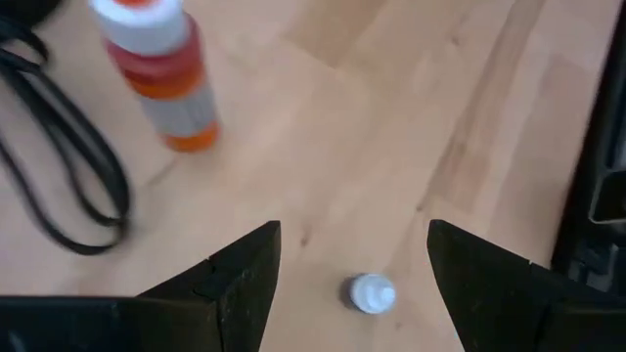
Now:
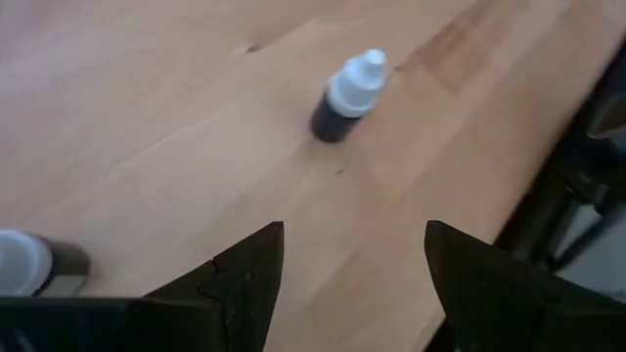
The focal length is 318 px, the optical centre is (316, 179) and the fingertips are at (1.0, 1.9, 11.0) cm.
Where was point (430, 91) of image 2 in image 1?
[449, 219]
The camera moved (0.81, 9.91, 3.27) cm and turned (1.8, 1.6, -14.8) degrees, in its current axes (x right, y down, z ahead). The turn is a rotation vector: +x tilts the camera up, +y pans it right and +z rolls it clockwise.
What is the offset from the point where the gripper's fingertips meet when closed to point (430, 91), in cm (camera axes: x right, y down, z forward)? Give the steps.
In image 1: (449, 219)
Lens distortion: small
Corrected for the turn = (449, 219) rotated by (-1.8, -1.6, 14.8) degrees = (424, 260)
Shift in y = 260 − 91 = 169 px
Pixels from centre = 260 − 179 = 81 px
Depth = (focal length × move down − pixels from centre × move ahead) ÷ shift = (318 × 9.91 − 81 × 3.27) ÷ 169 = (3151.38 − 264.87) ÷ 169 = 2886.51 ÷ 169 = 17.1 cm
Right of the camera = (x − centre x) × depth ÷ focal length = (430 − 316) × 17.1 ÷ 318 = 6.1 cm
Down from the camera = (y − centre y) × depth ÷ focal length = (91 − 179) × 17.1 ÷ 318 = -4.7 cm
From the fingertips = (right, down, depth) − fingertips = (6.1, -4.7, 17.1) − (1.0, 1.9, 11.0) = (5.1, -6.6, 6.1) cm
If I closed now, would that point be between the fingertips? no
